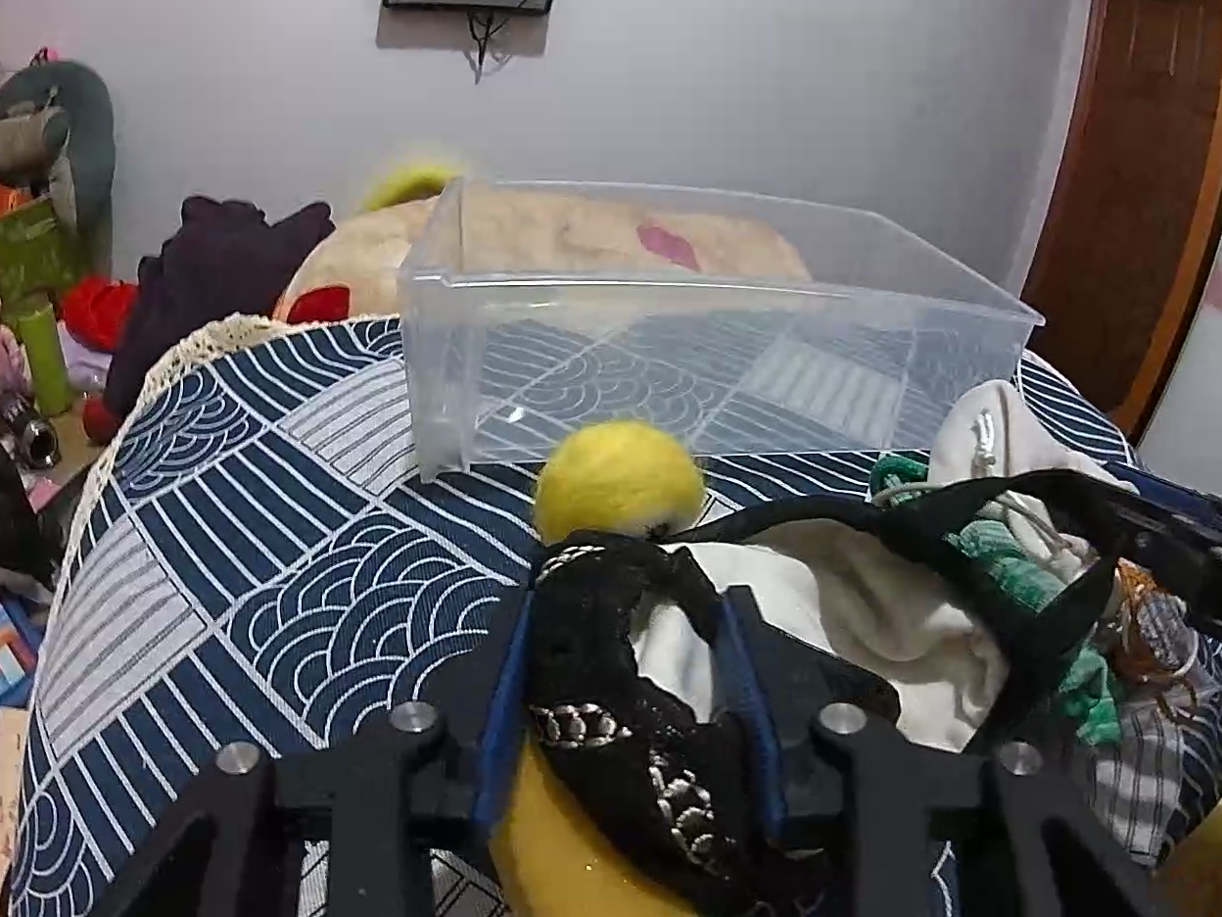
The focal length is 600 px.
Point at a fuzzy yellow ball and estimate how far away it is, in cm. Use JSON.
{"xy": [618, 487], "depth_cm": 15.2}
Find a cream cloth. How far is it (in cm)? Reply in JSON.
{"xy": [836, 604], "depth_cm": 13.7}
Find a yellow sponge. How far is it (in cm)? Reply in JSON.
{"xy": [601, 908], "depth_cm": 6.5}
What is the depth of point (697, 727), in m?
0.084
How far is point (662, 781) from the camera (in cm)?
7.6
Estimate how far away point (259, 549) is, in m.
0.172
